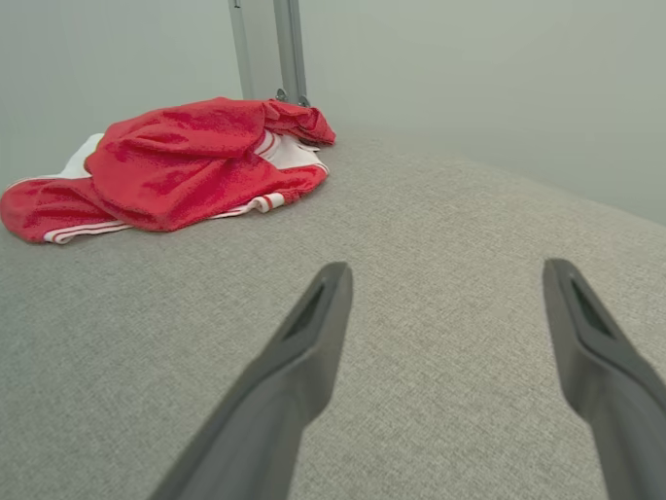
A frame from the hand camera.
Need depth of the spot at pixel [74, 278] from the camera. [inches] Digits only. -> 13.8
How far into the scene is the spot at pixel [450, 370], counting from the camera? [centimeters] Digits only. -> 24.0
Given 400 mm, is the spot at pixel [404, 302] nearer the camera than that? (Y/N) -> Y
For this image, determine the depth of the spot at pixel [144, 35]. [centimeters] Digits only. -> 86.4
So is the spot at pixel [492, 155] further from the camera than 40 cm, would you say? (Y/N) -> Y
